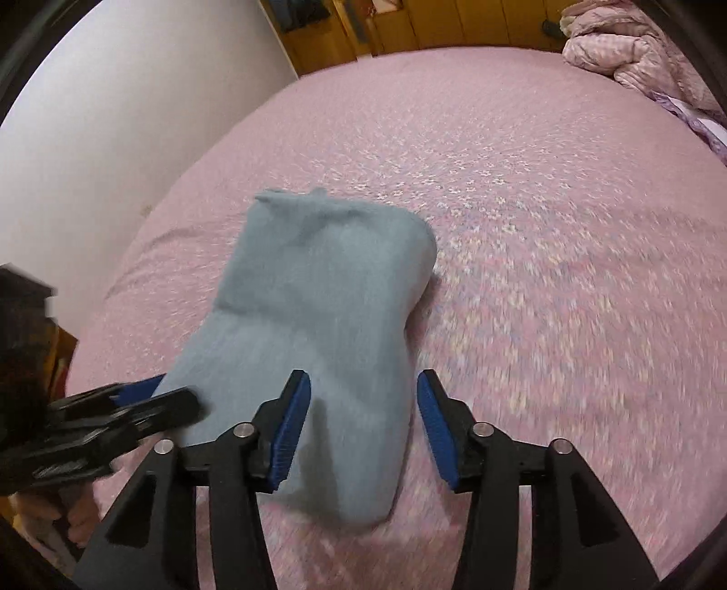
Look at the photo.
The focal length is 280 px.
Operator: Which one is farther, camera-wise: the point at [439, 310] or the point at [235, 205]?
Robot: point at [235, 205]
Operator: How far is the point at [442, 355] from where the picture was taken (mm)?
Robot: 158
Operator: From the camera's point of view, which is nearer: the point at [425, 103] or the point at [447, 314]?
Robot: point at [447, 314]
Operator: Measure the straight-line distance from the point at [235, 205] to the point at [439, 310]. Report lengths in mm.
Robot: 344
Operator: From the camera, how far is the point at [331, 273] (mm)?
Robot: 159
Operator: how far the point at [331, 273] from the point at [425, 103]
Report lengths in mm.
Robot: 417
Operator: Looking at this photo, what's the depth of the point at [394, 270] (mm)?
Robot: 148
